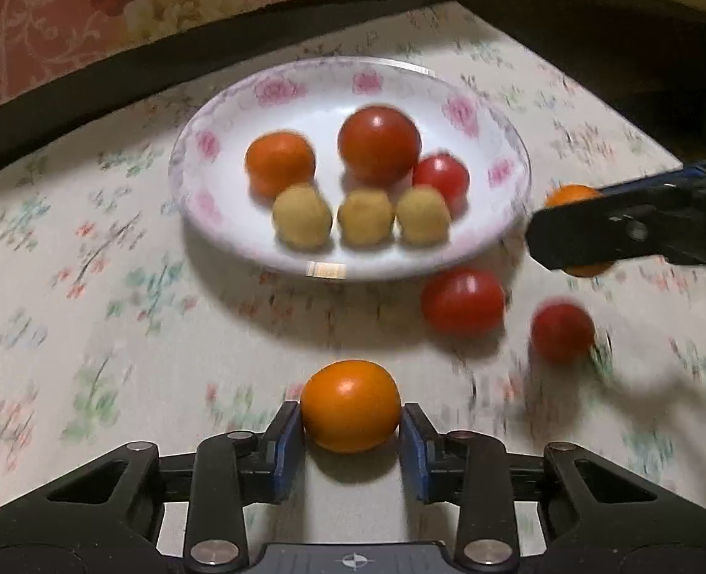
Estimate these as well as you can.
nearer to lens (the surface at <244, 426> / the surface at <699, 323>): the surface at <244, 426>
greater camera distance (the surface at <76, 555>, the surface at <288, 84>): the surface at <288, 84>
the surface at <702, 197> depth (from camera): 0.070 metres
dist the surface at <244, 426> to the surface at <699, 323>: 0.240 metres
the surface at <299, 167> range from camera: 0.227 metres
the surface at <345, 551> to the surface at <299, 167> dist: 0.196 metres
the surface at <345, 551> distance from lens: 0.061 metres
